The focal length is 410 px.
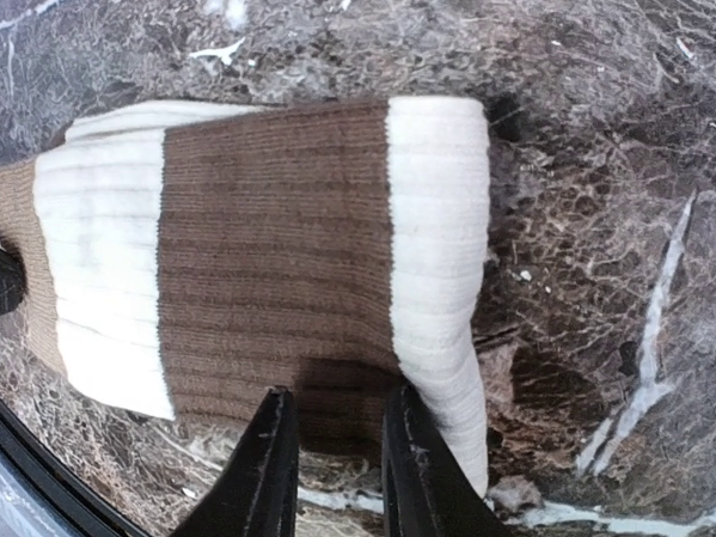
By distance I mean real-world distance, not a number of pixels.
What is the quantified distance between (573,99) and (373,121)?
0.154 ft

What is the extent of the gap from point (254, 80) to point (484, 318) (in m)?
0.081

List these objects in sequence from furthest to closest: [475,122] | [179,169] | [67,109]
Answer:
[67,109]
[179,169]
[475,122]

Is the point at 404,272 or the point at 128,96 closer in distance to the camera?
the point at 404,272

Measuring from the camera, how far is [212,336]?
0.095m

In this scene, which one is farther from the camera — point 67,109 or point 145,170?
point 67,109

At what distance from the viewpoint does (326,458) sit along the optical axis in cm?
10.2

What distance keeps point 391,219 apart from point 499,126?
35 mm

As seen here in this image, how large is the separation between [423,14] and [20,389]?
0.219m

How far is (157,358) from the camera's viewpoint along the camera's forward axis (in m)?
0.099

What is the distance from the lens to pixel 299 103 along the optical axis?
0.093m

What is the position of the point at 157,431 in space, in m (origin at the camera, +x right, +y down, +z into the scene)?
(-0.066, 0.055, 0.118)

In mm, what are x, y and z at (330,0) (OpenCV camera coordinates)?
(-6, -67, 87)

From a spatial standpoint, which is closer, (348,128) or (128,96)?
(348,128)

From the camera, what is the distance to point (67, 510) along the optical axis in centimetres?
14.7

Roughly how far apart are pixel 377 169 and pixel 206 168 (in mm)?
43

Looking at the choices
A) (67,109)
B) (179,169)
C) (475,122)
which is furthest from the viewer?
(67,109)

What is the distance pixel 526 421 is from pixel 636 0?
0.106 m

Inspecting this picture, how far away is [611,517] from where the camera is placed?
84 mm

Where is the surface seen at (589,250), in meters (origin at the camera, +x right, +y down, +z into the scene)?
(0.051, -0.004, 0.080)

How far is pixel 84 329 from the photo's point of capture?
10.2 cm

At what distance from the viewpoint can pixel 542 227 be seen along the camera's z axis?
8.2 cm

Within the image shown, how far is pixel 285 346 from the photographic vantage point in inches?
3.61
